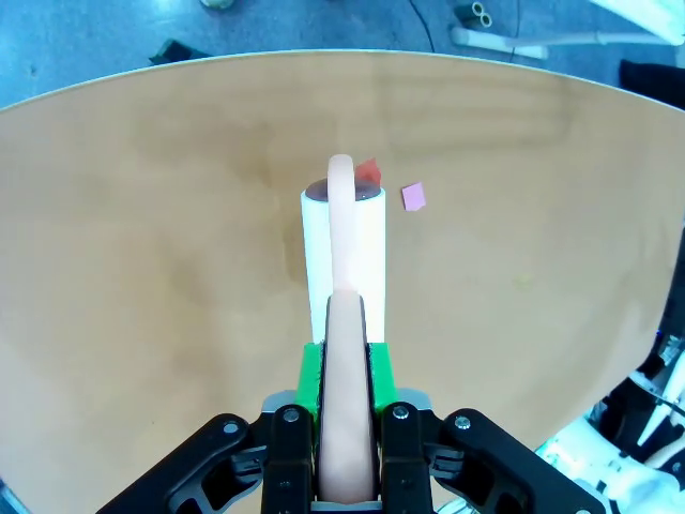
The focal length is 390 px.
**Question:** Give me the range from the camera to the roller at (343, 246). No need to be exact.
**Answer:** 6 inches

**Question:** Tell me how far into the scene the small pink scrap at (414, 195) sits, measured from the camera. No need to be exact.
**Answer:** 12 inches

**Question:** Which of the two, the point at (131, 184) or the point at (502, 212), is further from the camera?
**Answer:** the point at (502, 212)

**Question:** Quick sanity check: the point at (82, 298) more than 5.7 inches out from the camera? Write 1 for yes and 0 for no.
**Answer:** 1

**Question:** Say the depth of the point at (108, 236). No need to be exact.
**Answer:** 9 inches

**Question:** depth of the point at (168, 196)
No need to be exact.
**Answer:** 9 inches

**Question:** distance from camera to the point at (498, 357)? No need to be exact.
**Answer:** 17 inches

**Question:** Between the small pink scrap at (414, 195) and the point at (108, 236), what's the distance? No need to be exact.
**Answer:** 9 inches

